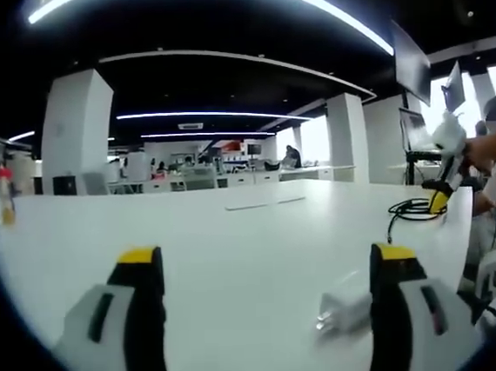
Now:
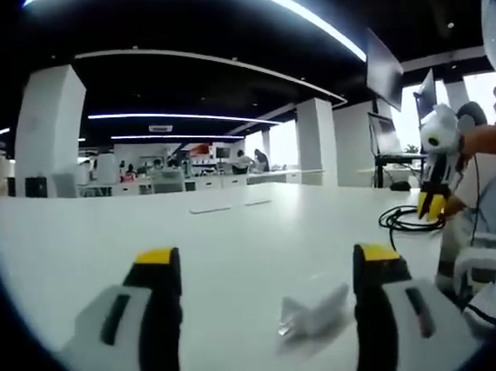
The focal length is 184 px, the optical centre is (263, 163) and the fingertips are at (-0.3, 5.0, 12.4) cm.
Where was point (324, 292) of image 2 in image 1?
[359, 289]
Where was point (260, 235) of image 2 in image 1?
[294, 233]
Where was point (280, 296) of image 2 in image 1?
[318, 292]
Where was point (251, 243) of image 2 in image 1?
[284, 240]
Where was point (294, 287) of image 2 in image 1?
[329, 283]
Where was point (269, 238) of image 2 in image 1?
[303, 235]
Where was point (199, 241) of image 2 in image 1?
[227, 239]
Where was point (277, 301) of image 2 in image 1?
[312, 298]
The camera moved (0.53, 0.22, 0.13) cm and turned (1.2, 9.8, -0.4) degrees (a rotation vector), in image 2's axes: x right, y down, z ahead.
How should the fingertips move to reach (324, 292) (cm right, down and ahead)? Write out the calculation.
Match in image 1: (359, 289)
Lens distortion: too large to triangulate
Estimated depth ≈ 11.3 cm
Right of the camera ≈ 4.8 cm
Down from the camera ≈ 10.3 cm
Offset = (right, down, depth) − fingertips = (4.8, 10.3, 11.3) − (-0.3, 5.0, 12.4) = (5.1, 5.3, -1.1) cm
Is that point where the fingertips would close? no
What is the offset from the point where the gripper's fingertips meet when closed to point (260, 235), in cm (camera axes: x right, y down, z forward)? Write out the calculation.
Match in image 1: (294, 233)
Lens distortion: small
With the camera's turn undone = (294, 233) rotated by (-1.2, -9.8, 0.4) degrees = (262, 237)
Disparity in x = 262 − 260 = 2 px, too small to triangulate
Estimated depth ≈ 34.0 cm
Right of the camera ≈ -0.6 cm
Down from the camera ≈ 14.2 cm
Offset = (right, down, depth) − fingertips = (-0.6, 14.2, 34.0) − (-0.3, 5.0, 12.4) = (-0.3, 9.2, 21.6) cm
Is that point where the fingertips would close? no
